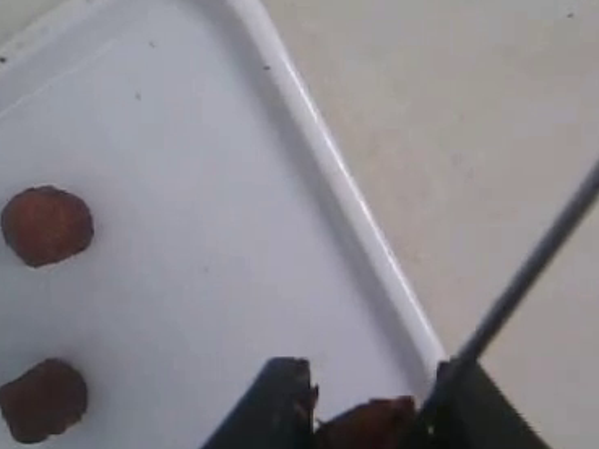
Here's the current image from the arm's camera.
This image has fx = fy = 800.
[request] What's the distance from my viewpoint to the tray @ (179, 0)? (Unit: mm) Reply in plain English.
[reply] 224 millimetres or so.
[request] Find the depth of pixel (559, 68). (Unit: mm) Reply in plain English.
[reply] Approximately 189 millimetres.
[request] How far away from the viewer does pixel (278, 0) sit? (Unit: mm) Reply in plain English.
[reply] It's 214 millimetres away.
